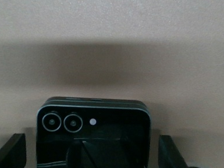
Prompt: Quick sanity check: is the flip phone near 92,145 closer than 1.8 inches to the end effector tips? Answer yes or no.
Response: yes

